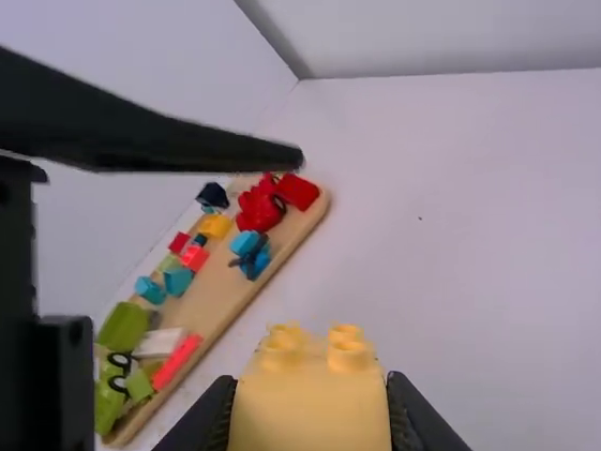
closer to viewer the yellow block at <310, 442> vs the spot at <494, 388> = the yellow block at <310, 442>
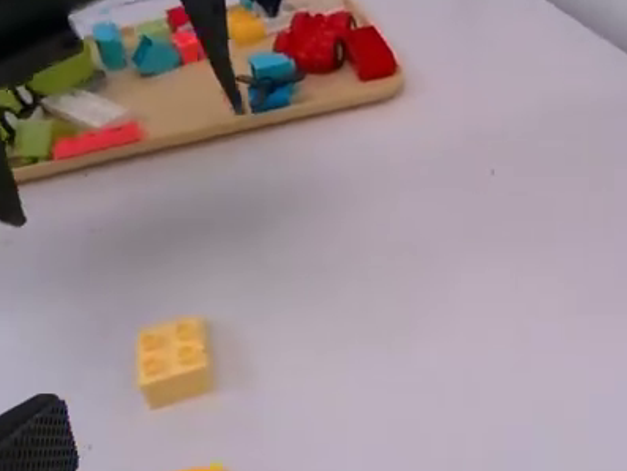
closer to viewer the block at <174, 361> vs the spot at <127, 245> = the block at <174, 361>
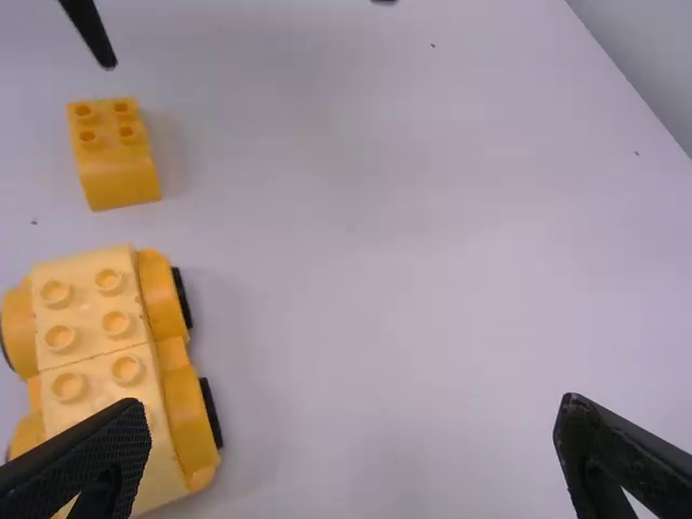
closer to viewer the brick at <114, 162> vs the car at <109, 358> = the car
